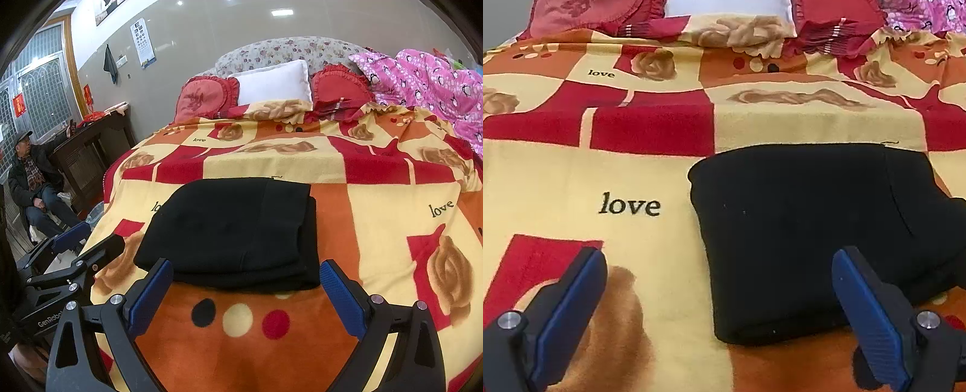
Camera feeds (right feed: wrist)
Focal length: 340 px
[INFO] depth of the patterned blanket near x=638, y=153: 30.4 cm.
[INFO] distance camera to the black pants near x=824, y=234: 20.1 cm.
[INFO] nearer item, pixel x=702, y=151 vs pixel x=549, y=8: Pixel x=702, y=151.
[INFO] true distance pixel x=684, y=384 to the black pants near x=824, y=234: 12.2 cm.
